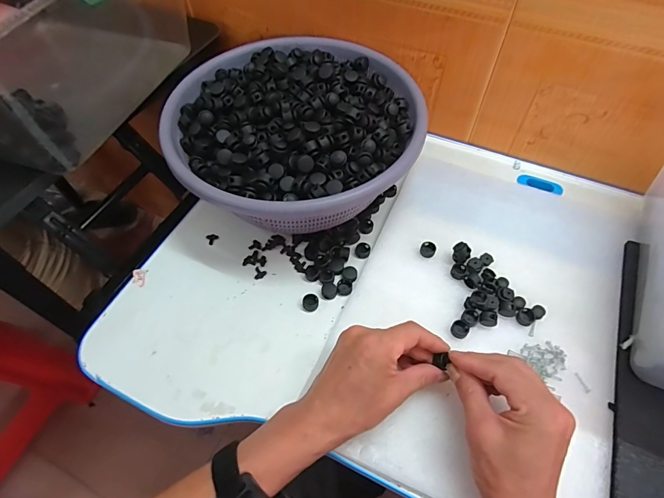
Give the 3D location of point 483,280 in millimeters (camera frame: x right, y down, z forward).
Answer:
(162, 33, 421)

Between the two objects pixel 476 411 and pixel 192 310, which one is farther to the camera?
pixel 192 310

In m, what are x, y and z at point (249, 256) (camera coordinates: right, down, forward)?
(-0.098, 0.009, 0.468)

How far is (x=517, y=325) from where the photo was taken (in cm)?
40.6

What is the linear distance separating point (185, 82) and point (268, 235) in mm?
209

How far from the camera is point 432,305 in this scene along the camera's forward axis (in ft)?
1.383

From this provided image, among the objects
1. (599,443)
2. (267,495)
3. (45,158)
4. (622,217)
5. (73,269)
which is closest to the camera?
(267,495)

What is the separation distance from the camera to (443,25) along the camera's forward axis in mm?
459

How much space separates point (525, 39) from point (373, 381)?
15.86 inches

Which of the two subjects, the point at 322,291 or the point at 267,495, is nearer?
the point at 267,495

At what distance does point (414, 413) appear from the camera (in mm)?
361

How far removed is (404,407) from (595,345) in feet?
0.668

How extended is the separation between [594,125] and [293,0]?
16.33 inches

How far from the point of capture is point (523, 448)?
0.275 meters

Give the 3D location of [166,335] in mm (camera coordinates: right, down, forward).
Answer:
(-176, 92, 420)

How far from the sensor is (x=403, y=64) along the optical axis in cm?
51.7

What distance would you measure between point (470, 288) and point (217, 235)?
303mm

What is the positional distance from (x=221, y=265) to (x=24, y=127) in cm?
22.8

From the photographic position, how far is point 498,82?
485 mm

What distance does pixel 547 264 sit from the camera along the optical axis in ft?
1.482

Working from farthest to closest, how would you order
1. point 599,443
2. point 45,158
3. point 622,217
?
point 622,217 → point 45,158 → point 599,443

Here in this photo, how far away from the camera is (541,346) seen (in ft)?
1.280
